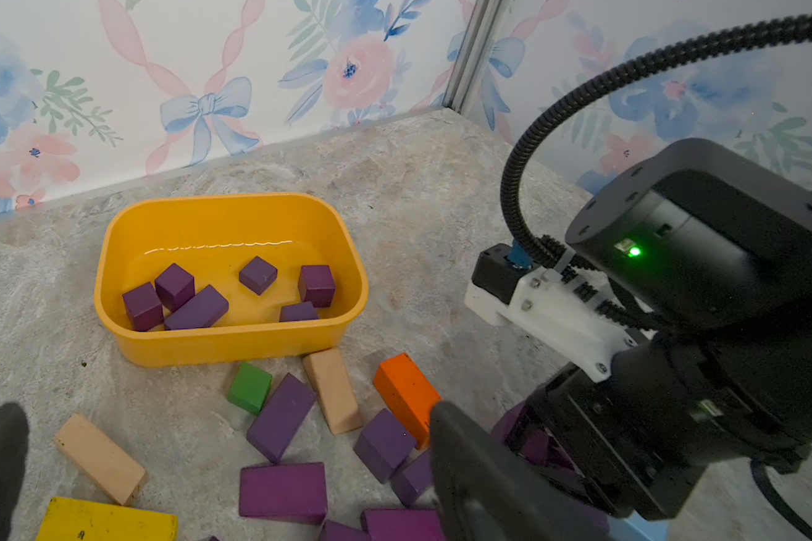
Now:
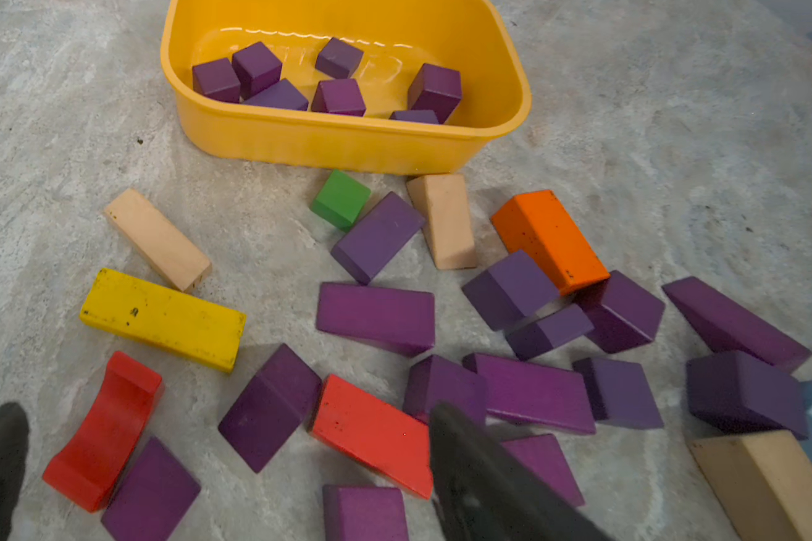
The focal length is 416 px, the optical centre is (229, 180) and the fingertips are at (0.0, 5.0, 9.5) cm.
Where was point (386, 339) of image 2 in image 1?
[293, 514]
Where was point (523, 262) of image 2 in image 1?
[387, 420]
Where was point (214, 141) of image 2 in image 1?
[143, 358]
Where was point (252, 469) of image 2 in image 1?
out of view
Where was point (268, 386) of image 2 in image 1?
out of view
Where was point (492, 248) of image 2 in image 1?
[374, 406]
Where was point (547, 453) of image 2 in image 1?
out of view
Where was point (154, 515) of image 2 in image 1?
out of view
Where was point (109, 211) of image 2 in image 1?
[58, 439]
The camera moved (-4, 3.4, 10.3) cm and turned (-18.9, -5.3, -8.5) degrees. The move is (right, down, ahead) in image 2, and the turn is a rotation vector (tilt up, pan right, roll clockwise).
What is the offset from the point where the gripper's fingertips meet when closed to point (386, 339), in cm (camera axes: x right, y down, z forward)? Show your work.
In image 1: (293, 514)
Lens distortion: small
With the camera's turn undone = (293, 514) rotated by (18.9, 5.3, 8.5) degrees = (285, 340)
Disparity in x = 285 - 386 = -101 px
Pixels from centre = 285 - 229 = 56 px
Depth = (focal length * move right - pixels from centre * move ahead) / disparity = (416 * (-4) - 56 * 10.3) / (-101) = (-1664 - 576.8) / (-101) = -2240.8 / (-101) = 22.2 cm
Right of the camera ~ 8.4 cm
Down from the camera ~ 8.0 cm
Offset = (right, down, depth) - fingertips = (8.4, 8.0, 22.2) - (0.0, 5.0, 9.5) = (8.4, 3.0, 12.7) cm
Between the fingers? no
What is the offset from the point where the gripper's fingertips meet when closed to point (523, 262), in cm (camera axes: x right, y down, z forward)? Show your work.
In image 1: (387, 420)
Lens distortion: small
With the camera's turn undone = (387, 420) rotated by (18.9, 5.3, 8.5) degrees = (385, 287)
Disparity in x = 385 - 523 = -138 px
Pixels from centre = 385 - 229 = 156 px
Depth = (focal length * move right - pixels from centre * move ahead) / disparity = (416 * (-4) - 156 * 10.3) / (-138) = (-1664 - 1606.8) / (-138) = -3270.8 / (-138) = 23.7 cm
Right of the camera ~ 16.8 cm
Down from the camera ~ 4.3 cm
Offset = (right, down, depth) - fingertips = (16.8, 4.3, 23.7) - (0.0, 5.0, 9.5) = (16.8, -0.7, 14.2) cm
Between the fingers? no
